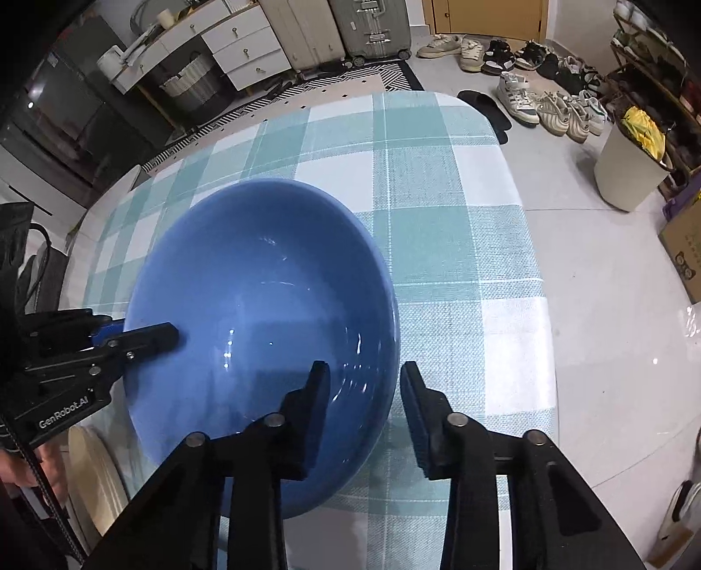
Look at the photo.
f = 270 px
The spot at (x=186, y=142) is farther from the camera than the spot at (x=149, y=382) by 1.05 metres.
In camera coordinates, the spot at (x=411, y=267) has a depth of 0.18 metres.
Seen from the camera, of the spot at (x=307, y=157) and the spot at (x=544, y=419) the further one is the spot at (x=307, y=157).
Relative to the camera, the spot at (x=267, y=485) sits at a depth of 0.05 metres.
Seen from the camera, the spot at (x=441, y=461) lies at a depth of 0.07 metres.
